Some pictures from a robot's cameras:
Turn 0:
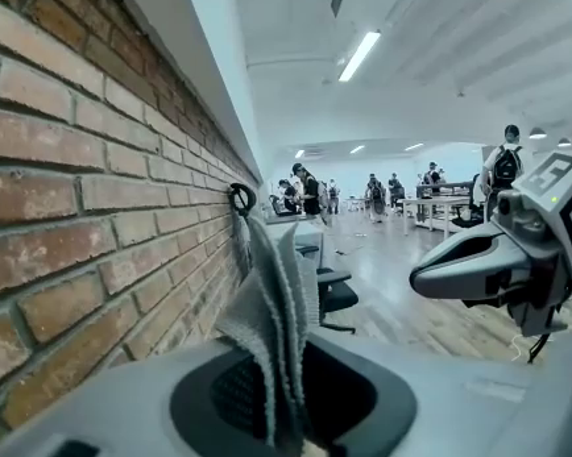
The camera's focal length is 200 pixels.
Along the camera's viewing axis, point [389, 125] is 353.5 cm out.
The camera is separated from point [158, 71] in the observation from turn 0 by 37.4 cm.
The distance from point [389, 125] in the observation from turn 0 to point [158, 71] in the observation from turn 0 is 432.5 cm.
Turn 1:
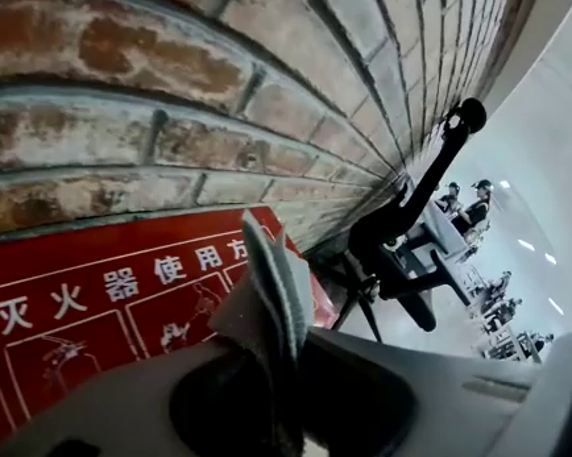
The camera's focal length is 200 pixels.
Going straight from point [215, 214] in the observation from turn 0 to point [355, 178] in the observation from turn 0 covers 476.5 cm.
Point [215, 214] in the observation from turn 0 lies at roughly 80.1 cm from the camera.
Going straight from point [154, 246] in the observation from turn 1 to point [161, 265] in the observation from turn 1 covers 1.8 cm.
